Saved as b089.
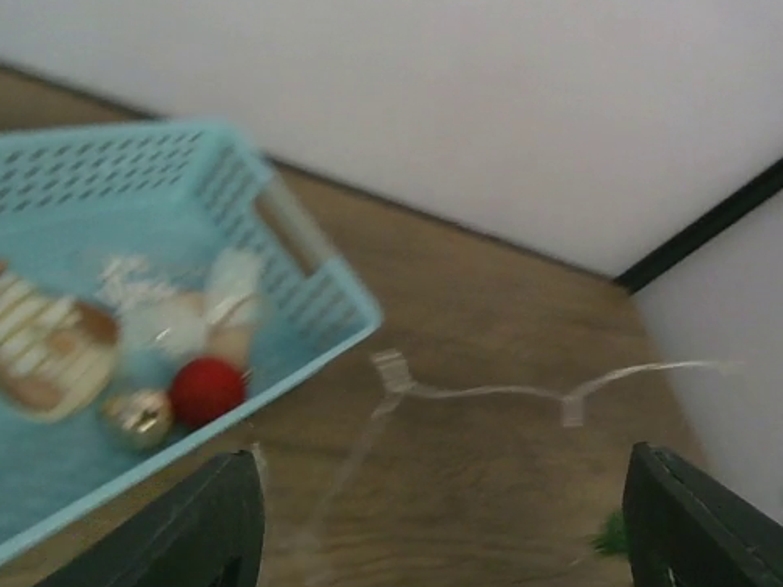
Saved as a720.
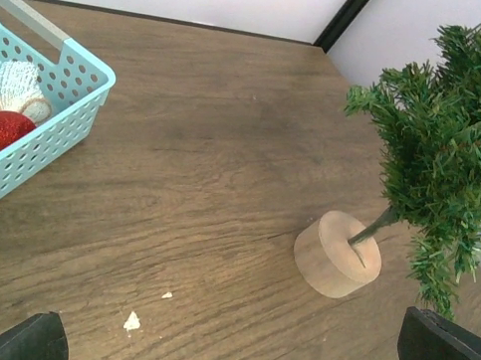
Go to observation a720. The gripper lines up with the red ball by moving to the left.
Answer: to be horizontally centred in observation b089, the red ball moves right.
